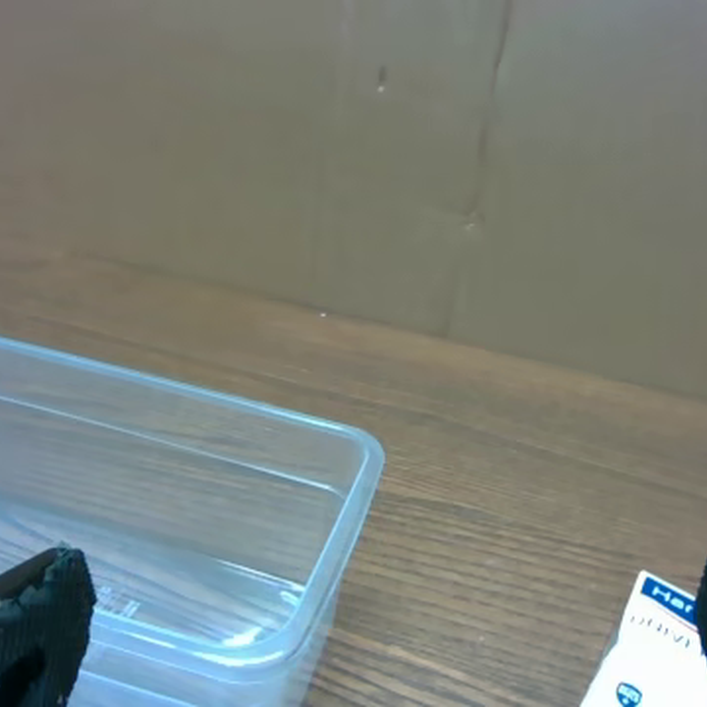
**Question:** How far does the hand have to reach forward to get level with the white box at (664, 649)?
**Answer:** 5.0 inches

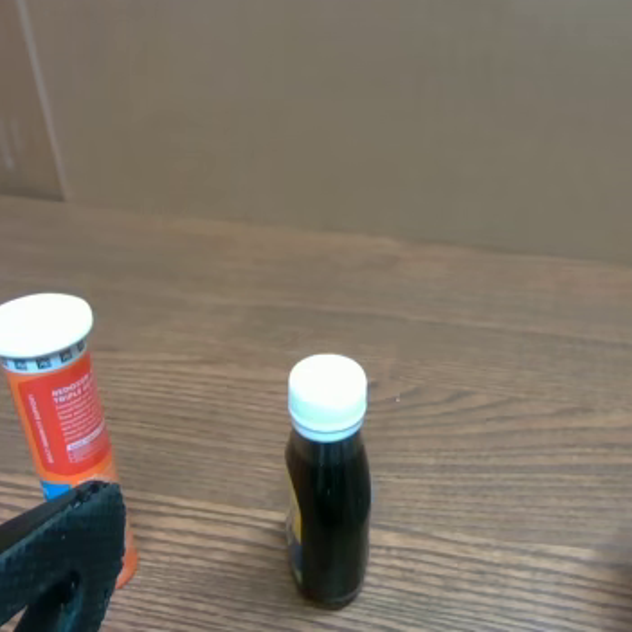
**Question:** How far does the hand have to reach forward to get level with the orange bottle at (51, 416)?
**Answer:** 3.7 inches

